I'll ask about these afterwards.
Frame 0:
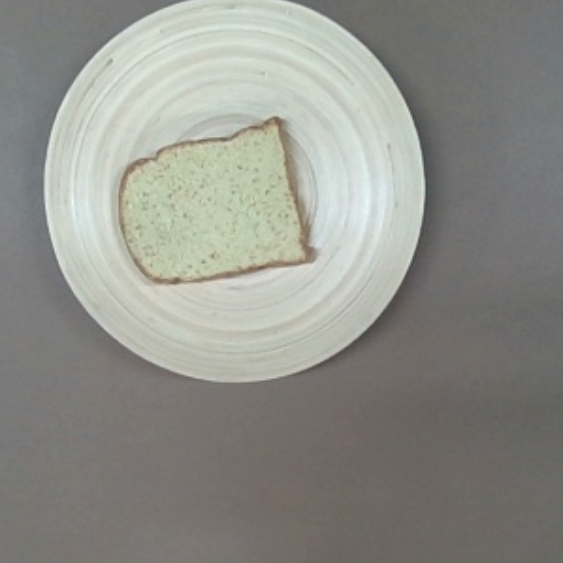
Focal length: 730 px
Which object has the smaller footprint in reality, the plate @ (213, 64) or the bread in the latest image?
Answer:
the bread
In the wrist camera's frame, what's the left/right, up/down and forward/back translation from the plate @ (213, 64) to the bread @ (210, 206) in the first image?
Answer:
left: 0.4 cm / down: 11.0 cm / forward: 1.3 cm
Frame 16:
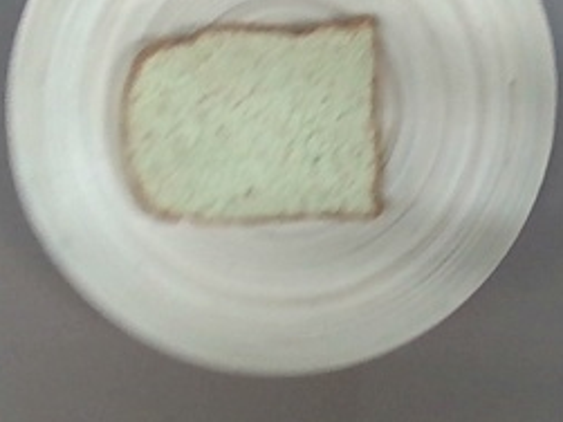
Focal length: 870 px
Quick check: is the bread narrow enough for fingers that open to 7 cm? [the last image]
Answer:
no
